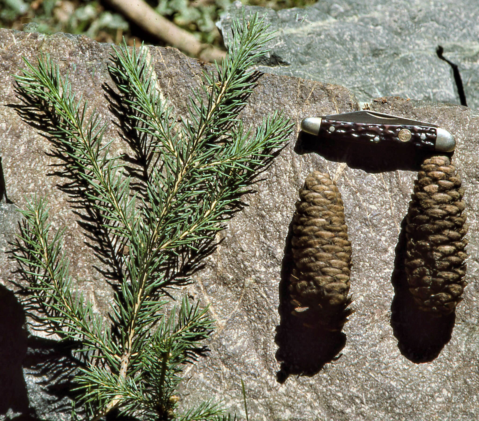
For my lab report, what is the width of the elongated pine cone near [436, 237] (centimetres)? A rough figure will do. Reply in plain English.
For the elongated pine cone near [436, 237], the width is 3cm.
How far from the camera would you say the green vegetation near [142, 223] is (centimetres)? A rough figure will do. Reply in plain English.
From the viewpoint of this photo, the green vegetation near [142, 223] is 39cm away.
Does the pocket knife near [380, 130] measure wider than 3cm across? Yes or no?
No
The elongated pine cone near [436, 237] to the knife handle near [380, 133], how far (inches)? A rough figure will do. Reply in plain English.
The straight-line distance between the elongated pine cone near [436, 237] and the knife handle near [380, 133] is 3in.
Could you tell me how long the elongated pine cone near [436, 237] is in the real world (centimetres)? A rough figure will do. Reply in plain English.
At full length, the elongated pine cone near [436, 237] measures close to 9cm.
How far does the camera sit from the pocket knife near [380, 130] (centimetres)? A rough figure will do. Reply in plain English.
The pocket knife near [380, 130] lies at roughly 42cm from the camera.
